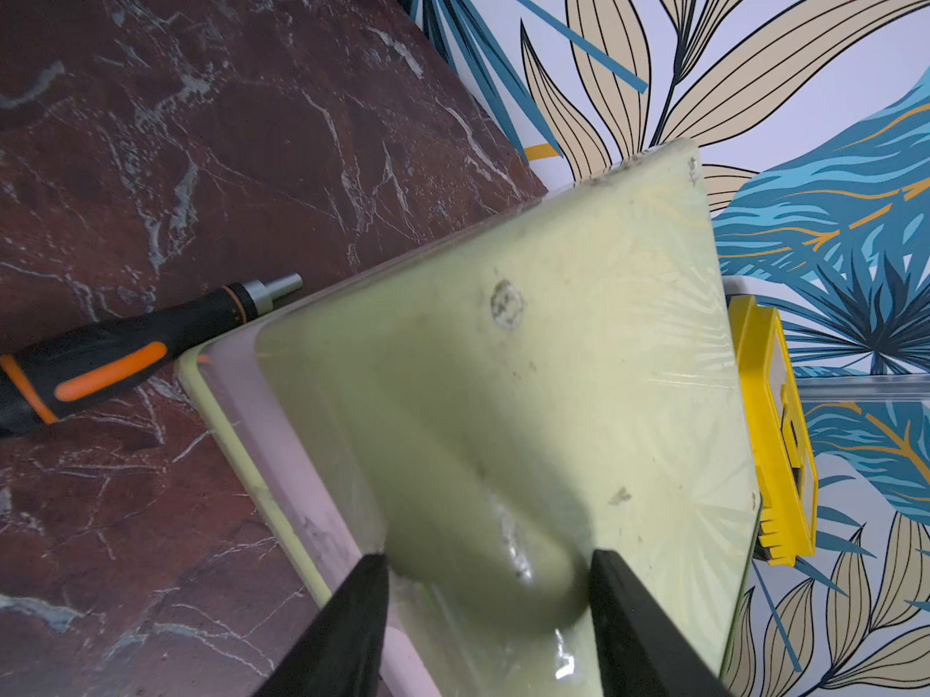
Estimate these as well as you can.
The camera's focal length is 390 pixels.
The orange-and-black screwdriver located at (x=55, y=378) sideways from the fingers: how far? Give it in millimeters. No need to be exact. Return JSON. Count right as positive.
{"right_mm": -186}

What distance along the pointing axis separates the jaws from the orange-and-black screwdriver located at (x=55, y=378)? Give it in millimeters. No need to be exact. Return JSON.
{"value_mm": 82}

